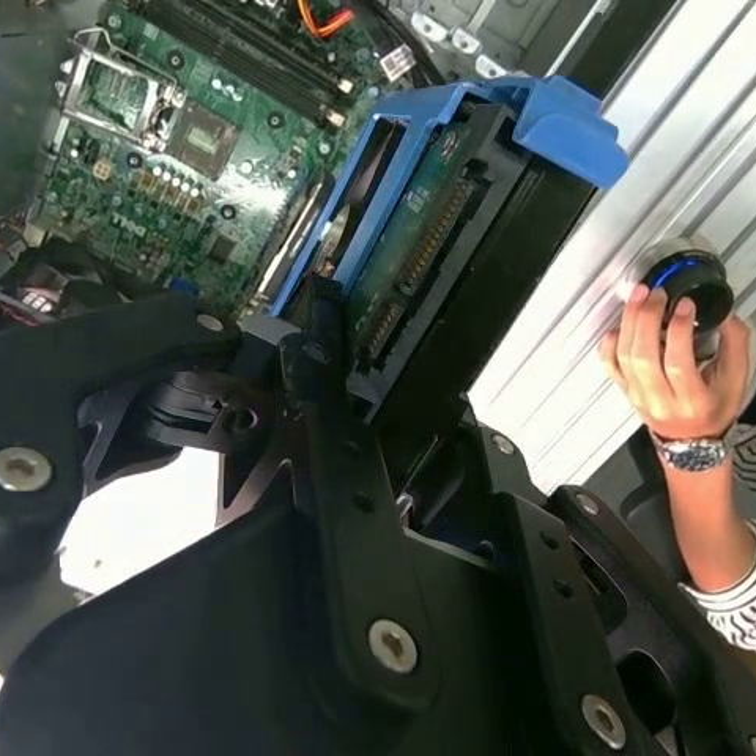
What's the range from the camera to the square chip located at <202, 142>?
437 mm, roughly.
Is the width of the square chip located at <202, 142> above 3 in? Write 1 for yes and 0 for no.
0
